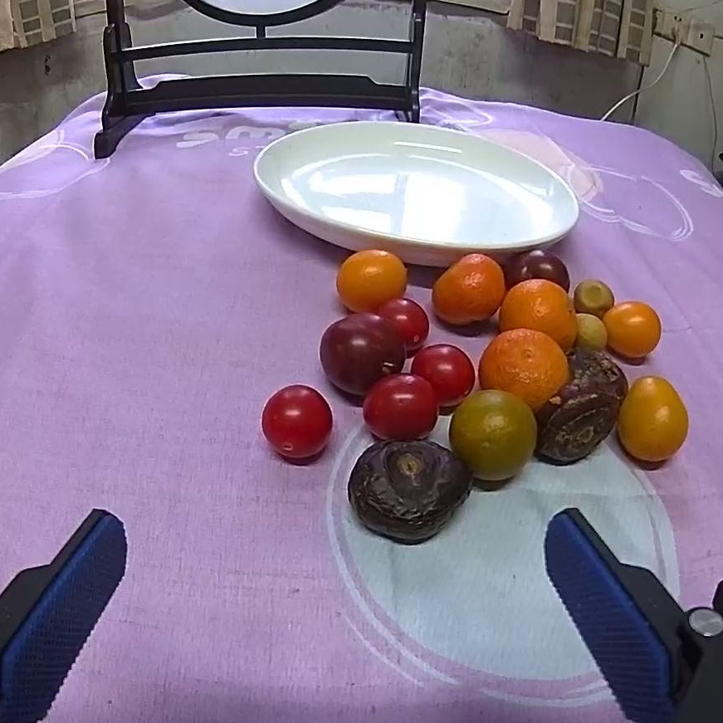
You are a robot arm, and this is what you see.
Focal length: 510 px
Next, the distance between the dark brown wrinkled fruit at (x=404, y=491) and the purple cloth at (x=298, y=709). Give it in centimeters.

8.9 centimeters.

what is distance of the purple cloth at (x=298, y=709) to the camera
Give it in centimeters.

14.3 centimeters.

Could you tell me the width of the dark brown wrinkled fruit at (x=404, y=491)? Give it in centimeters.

4.3 centimeters.

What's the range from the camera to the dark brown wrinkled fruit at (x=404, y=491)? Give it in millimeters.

187 millimeters.

